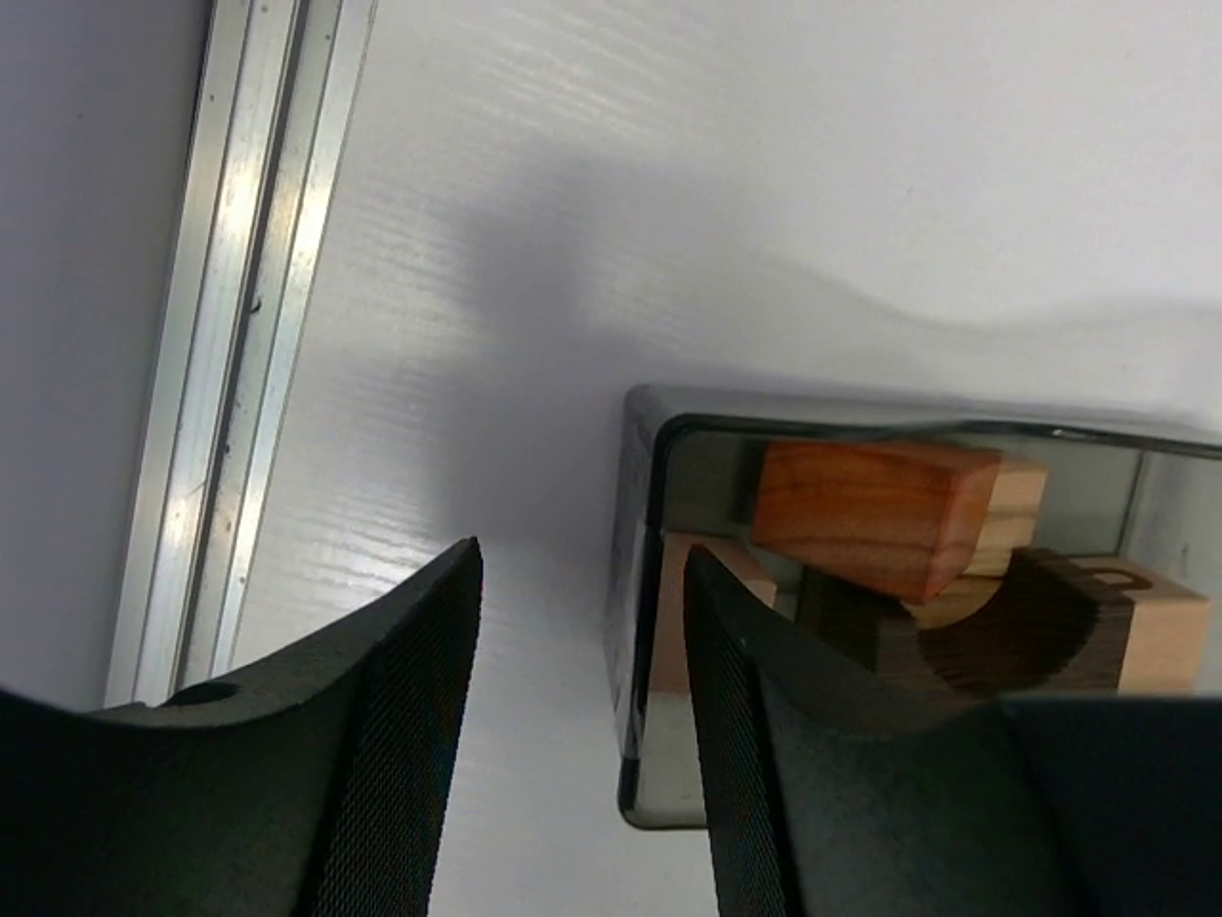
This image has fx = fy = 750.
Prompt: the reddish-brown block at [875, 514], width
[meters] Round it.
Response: I'd say 0.03 meters.

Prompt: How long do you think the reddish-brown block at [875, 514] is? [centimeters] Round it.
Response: I make the reddish-brown block at [875, 514] about 5 centimeters.

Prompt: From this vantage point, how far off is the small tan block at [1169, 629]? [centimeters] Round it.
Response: Maybe 17 centimeters.

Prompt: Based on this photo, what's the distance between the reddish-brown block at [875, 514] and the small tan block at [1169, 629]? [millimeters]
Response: approx 84 millimeters

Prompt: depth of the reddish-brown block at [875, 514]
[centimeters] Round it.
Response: Depth: 16 centimeters.

